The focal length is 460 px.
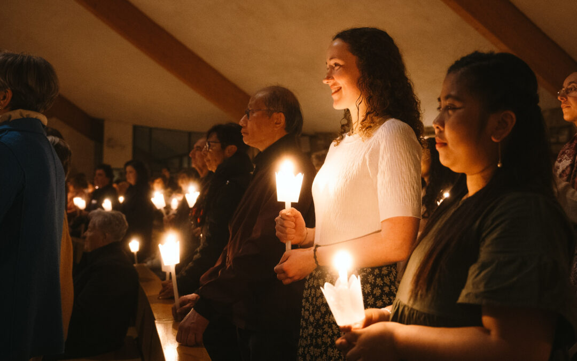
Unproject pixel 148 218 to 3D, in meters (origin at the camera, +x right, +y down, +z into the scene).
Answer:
(-1.56, 0.42, 5.07)

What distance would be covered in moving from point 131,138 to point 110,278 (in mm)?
10519

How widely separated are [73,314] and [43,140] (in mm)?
1697

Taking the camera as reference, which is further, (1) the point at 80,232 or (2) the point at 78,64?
(2) the point at 78,64

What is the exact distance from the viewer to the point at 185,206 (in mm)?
3525

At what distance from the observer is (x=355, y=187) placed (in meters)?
1.24

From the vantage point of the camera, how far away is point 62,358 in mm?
2822

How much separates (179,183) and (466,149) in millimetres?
5930

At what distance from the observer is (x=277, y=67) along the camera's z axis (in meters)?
7.49

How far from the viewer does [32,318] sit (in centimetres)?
143

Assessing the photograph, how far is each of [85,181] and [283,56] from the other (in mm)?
3474

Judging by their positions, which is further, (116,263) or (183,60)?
(183,60)

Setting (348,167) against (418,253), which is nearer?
(418,253)

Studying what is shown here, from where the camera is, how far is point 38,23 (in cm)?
811

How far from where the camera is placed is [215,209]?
223 cm

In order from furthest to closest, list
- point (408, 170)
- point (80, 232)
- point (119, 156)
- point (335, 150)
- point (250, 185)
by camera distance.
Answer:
point (119, 156)
point (80, 232)
point (250, 185)
point (335, 150)
point (408, 170)

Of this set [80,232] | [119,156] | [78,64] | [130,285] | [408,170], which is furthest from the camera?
[119,156]

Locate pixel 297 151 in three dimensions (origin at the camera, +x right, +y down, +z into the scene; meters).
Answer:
(0.04, -0.13, 1.99)

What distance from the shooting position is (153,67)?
9164mm

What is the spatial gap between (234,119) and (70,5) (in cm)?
328

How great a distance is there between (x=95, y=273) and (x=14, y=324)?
1.72 metres

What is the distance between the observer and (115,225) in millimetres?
3334

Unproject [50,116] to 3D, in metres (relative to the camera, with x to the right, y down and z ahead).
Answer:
(-6.08, -1.64, 11.67)
